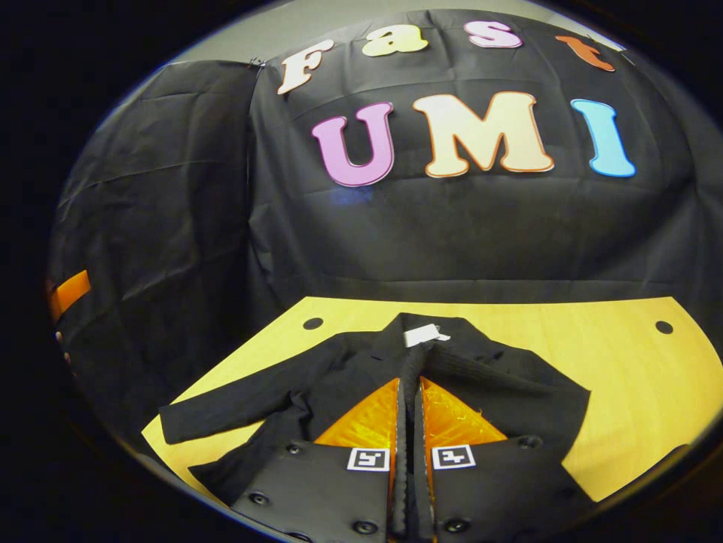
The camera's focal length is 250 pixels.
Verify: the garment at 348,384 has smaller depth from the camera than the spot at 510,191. Yes.
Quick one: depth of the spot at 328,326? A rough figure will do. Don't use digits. Five hundred fifty-three millimetres.
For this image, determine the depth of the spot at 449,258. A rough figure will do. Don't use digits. Seven hundred twenty-one millimetres.
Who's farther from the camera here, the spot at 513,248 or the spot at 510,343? The spot at 513,248.
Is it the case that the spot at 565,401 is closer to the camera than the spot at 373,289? Yes.
